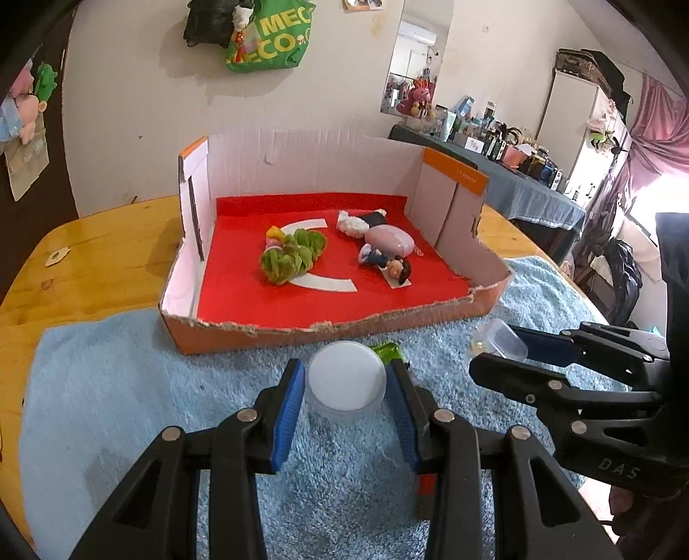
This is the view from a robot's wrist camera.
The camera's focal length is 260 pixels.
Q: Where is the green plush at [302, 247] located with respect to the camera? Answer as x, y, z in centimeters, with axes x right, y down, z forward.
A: (-3.8, -4.5, 22.6)
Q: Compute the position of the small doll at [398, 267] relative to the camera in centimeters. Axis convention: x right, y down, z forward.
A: (4.8, -2.9, 23.7)
